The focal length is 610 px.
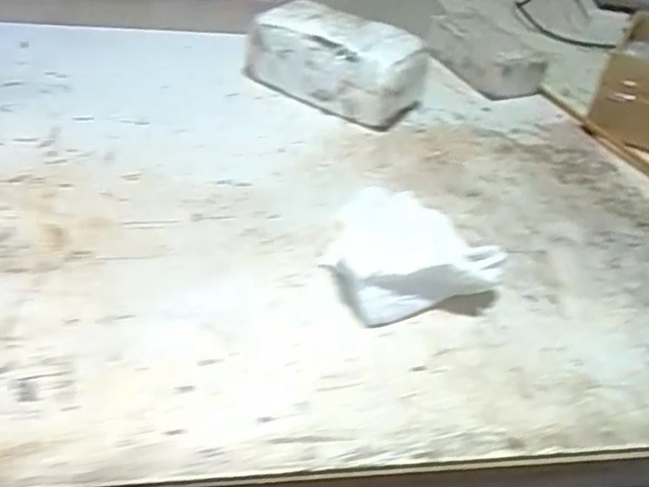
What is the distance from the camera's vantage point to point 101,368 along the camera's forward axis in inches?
19.03

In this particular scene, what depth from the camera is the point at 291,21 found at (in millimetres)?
855

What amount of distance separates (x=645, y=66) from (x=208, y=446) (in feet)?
2.69

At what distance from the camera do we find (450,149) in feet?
2.77

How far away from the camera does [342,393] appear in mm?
490

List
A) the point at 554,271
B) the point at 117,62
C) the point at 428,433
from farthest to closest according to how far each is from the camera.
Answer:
the point at 117,62 → the point at 554,271 → the point at 428,433

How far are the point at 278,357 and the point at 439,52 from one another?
73.3 cm

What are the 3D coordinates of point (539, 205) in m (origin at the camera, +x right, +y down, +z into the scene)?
(0.262, -0.047, 0.750)

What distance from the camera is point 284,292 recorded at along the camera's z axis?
0.58 m

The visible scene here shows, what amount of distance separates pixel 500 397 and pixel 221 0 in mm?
1030

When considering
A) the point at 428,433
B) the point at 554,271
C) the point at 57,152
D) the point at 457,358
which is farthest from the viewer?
the point at 57,152

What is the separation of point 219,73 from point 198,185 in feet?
1.01

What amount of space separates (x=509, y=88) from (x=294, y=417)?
0.72 m

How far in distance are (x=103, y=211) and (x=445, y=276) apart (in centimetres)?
36.5

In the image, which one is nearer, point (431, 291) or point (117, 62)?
point (431, 291)

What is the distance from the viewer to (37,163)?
70.4cm

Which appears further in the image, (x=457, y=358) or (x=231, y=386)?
(x=457, y=358)

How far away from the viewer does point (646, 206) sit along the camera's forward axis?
2.542 ft

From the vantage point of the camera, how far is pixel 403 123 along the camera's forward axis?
0.87 meters

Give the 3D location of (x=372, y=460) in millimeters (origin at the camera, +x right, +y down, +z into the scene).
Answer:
(35, 159, 446)

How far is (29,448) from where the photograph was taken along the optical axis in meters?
0.42

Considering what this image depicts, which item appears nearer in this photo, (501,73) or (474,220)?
(474,220)

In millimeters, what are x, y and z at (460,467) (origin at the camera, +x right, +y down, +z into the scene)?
(102, 167, 458)
